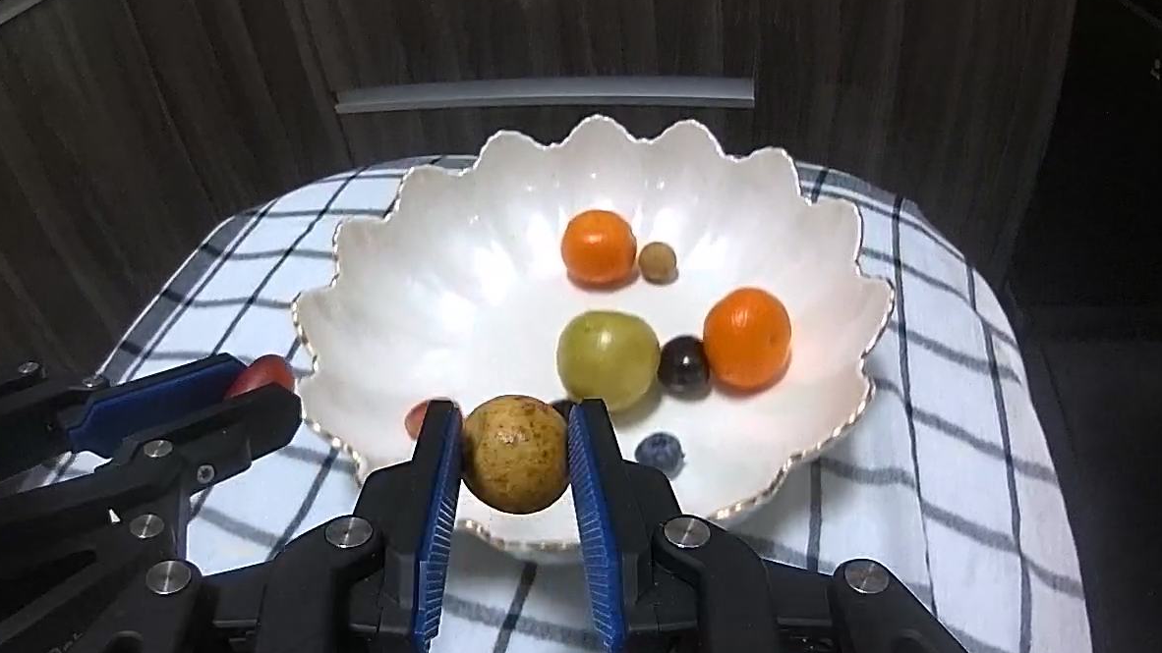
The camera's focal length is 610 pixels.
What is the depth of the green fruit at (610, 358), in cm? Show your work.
Real span: about 4.6 cm
Opposite edges: (559, 340), (655, 375)
Span in the image = sqrt((655 - 559)^2 + (375 - 340)^2) = 102 px
Distance from the camera = focal length * real span / span in the image = 610 * 4.6 / 102 = 27.5 cm
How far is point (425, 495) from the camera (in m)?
0.088
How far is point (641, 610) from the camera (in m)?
0.068
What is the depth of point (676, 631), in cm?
6.5
